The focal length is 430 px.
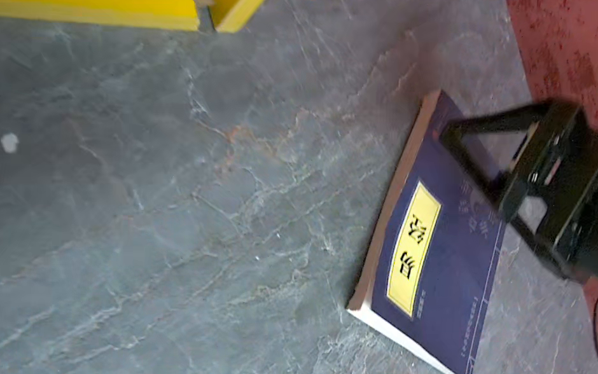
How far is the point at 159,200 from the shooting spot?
0.785ft

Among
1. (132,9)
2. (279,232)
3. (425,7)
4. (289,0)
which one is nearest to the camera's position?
(132,9)

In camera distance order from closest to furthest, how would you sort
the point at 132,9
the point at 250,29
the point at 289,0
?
the point at 132,9 < the point at 250,29 < the point at 289,0

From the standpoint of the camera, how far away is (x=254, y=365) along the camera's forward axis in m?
0.240

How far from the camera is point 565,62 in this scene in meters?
0.486

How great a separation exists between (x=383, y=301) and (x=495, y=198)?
100 mm

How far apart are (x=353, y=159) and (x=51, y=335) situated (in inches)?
7.41

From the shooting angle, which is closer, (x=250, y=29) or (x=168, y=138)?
(x=168, y=138)

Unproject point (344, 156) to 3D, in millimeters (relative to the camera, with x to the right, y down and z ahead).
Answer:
(33, -19, 302)

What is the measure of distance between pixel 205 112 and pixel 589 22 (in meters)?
0.448

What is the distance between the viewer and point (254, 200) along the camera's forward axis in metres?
0.264

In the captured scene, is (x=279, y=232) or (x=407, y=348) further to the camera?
(x=407, y=348)

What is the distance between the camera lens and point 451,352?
0.983 ft

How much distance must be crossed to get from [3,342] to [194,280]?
0.074 meters

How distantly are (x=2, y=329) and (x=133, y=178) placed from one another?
0.077m

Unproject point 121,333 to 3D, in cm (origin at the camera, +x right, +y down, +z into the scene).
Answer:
(-7.8, 6.4, 21.7)

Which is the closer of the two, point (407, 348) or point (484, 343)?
point (407, 348)

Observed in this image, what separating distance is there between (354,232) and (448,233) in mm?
85

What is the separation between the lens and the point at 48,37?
23.5cm

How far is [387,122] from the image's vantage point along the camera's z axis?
33.0 centimetres

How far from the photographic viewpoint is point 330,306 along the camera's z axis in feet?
0.889

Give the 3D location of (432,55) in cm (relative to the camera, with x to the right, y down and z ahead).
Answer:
(11.6, -10.5, 37.3)

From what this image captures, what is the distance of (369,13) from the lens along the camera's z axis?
344mm
